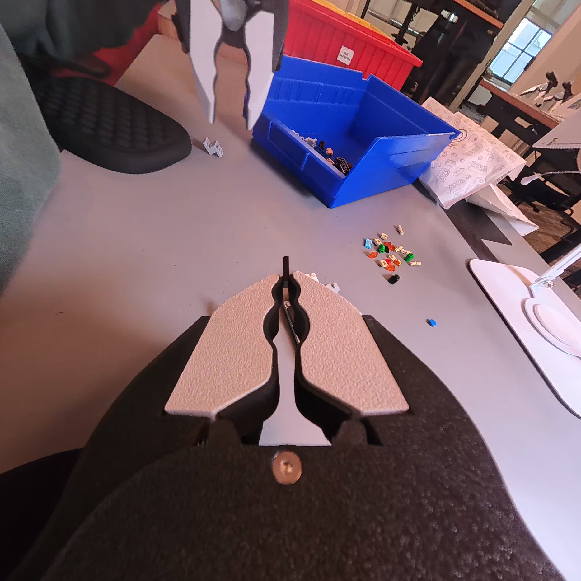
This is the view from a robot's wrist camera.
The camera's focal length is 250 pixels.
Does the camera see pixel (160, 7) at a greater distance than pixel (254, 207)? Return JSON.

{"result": true}

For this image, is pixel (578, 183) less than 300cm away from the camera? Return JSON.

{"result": true}

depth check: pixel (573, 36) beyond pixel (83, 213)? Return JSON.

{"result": true}

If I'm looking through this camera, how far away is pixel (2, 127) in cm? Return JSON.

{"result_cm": 15.2}

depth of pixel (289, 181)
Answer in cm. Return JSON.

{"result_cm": 35.8}

